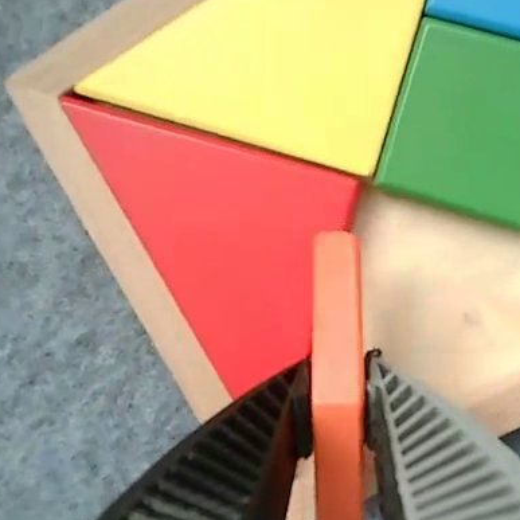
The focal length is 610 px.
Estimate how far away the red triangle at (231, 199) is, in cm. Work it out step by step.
True size ≈ 3.9 cm
Edges: (145, 249), (298, 161)
Size in pixels = √((298 - 145)² + (249 - 161)²) = 177 px
Distance = focal length × true size / size in pixels = 610 × 3.9 / 177 = 13.4 cm
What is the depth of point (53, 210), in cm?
14.6
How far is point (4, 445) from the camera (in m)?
0.157
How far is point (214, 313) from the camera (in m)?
0.135
